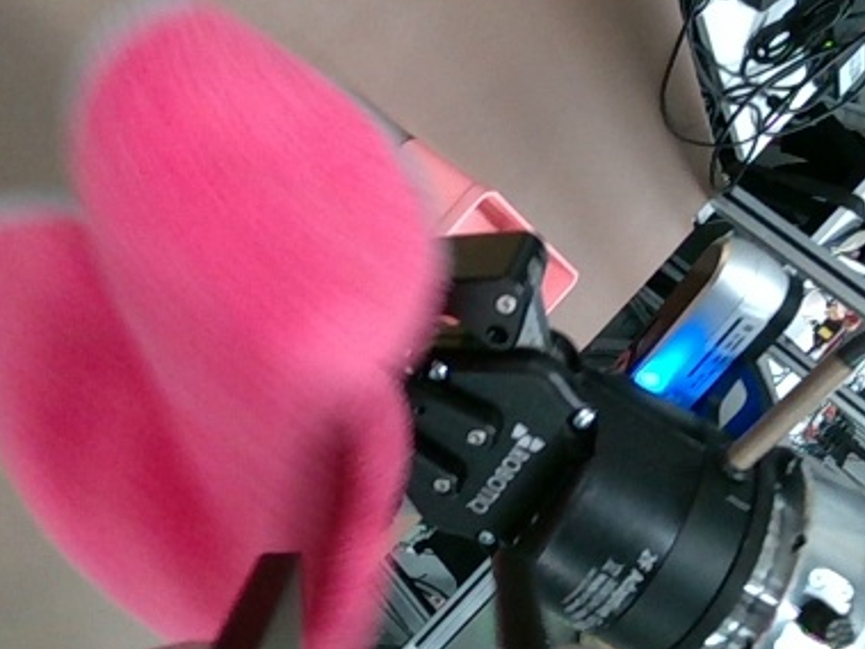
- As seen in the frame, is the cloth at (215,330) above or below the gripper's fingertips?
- above
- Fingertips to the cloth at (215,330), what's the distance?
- approximately 6.5 centimetres
